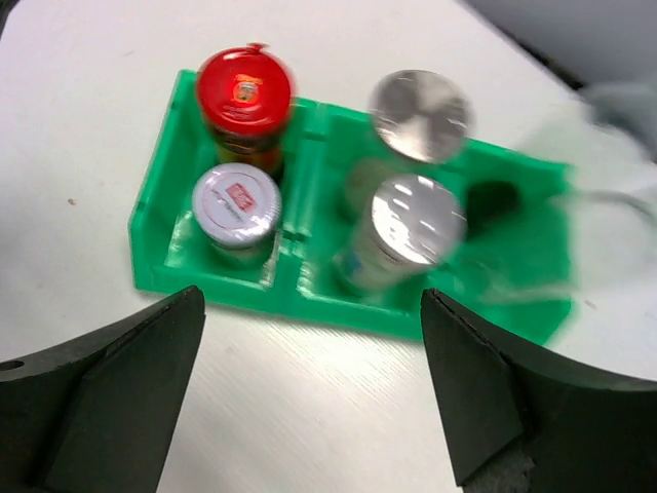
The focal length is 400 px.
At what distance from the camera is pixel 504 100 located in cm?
47.8

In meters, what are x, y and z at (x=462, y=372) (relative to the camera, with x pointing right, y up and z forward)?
(0.035, -0.031, 0.104)

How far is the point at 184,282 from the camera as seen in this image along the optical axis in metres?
0.33

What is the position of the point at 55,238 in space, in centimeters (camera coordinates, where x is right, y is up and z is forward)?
(-24.5, 1.2, 35.7)

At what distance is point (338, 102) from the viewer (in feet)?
1.44

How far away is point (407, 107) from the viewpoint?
26.6 cm

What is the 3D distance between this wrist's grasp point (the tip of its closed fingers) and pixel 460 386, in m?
0.06

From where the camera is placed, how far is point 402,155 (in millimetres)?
260

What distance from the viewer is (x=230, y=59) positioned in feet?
0.90

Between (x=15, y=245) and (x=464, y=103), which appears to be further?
(x=15, y=245)

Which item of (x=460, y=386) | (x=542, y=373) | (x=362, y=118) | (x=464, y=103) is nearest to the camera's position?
(x=542, y=373)

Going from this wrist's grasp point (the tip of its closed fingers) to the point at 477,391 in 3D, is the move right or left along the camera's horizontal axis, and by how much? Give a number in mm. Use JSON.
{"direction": "right", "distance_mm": 41}

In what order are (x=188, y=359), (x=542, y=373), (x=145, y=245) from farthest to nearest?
(x=145, y=245)
(x=188, y=359)
(x=542, y=373)

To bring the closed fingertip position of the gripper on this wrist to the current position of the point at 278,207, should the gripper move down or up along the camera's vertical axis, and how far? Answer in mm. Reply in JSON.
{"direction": "up", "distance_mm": 50}

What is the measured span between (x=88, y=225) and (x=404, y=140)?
29.2cm

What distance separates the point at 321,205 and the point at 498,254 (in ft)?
0.62

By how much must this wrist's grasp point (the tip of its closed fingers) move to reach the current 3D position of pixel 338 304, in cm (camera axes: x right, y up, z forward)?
(1.4, -2.7, 18.8)

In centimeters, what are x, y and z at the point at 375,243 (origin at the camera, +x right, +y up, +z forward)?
(3.0, 0.6, 25.9)

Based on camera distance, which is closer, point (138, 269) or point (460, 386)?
point (460, 386)

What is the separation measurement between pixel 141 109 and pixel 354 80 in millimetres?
229

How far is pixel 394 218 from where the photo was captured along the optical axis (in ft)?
0.82

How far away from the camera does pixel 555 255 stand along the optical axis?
0.36 metres

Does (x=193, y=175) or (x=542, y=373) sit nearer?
(x=542, y=373)

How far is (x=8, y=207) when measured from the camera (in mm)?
357

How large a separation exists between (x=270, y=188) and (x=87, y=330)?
0.674 feet

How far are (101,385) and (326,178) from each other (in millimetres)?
348

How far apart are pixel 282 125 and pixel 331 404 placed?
0.789 ft
